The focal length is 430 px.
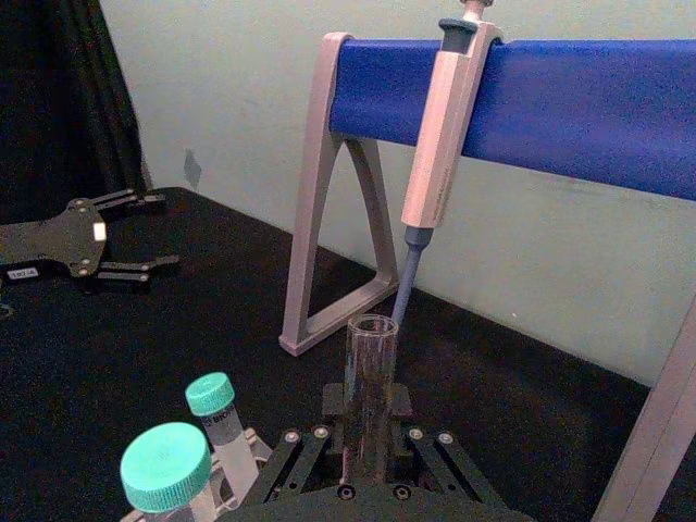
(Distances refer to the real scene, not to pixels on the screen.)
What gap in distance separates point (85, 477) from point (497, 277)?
0.388 metres

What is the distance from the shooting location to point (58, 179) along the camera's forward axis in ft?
2.824

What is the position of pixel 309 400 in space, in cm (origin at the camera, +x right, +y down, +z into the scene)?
(-3.1, 11.8, 36.1)

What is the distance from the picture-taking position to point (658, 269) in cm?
33.1

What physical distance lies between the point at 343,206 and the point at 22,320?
387 mm

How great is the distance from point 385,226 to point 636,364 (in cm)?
26.0

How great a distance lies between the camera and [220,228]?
66.2cm

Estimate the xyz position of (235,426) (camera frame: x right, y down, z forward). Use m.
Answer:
(-0.057, 0.085, 0.219)

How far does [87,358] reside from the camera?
41.1cm

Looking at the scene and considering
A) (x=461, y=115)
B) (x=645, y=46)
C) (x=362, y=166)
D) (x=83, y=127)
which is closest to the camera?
(x=645, y=46)

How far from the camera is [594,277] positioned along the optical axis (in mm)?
367

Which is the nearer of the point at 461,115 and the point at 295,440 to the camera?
the point at 295,440

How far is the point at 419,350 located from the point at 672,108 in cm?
27.8

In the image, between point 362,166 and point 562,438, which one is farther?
point 362,166

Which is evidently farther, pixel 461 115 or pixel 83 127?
pixel 83 127

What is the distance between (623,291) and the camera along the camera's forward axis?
1.163ft

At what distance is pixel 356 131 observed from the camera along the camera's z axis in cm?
32.5

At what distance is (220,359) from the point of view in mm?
407

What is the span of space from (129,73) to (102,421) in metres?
0.714

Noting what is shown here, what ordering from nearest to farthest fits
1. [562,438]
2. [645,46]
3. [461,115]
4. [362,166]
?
1. [645,46]
2. [461,115]
3. [562,438]
4. [362,166]

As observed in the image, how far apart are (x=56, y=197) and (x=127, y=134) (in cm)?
19.4

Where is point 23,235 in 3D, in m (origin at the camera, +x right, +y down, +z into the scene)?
(-0.247, -0.020, 0.326)

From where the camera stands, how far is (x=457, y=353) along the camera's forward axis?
40.4cm
